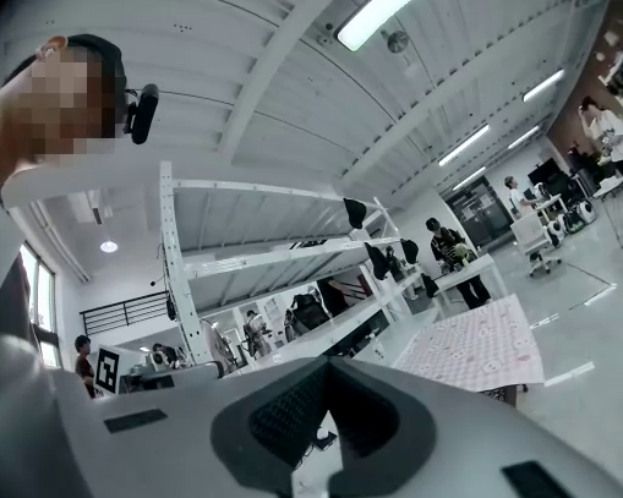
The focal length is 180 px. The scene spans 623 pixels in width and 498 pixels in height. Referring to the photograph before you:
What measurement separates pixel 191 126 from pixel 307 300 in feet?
7.55

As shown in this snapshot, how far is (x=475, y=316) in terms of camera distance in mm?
795

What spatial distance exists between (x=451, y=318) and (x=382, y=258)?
25.06 inches

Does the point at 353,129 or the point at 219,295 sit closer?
the point at 219,295

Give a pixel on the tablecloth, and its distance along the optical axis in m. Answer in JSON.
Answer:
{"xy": [479, 344], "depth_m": 0.555}

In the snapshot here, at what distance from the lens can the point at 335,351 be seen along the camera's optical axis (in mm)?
1790

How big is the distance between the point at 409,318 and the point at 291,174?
90.32 inches

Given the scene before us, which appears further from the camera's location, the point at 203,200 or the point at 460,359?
the point at 203,200

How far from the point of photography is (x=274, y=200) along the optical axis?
1.15 meters

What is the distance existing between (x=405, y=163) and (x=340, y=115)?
200.7cm

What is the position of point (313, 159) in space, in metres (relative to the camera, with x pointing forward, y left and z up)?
(2.408, -0.017, 1.206)

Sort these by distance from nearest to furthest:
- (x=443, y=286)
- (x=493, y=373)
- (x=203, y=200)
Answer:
(x=493, y=373) < (x=203, y=200) < (x=443, y=286)

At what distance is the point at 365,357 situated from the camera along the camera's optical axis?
3.776 ft

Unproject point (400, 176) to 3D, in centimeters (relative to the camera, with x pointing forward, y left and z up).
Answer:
(363.6, -188.7, 160.7)

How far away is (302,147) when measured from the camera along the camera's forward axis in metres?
2.14

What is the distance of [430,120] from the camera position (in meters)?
2.26

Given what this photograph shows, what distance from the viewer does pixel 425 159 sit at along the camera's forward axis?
330.8 centimetres

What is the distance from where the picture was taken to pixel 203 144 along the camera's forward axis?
1.56 metres
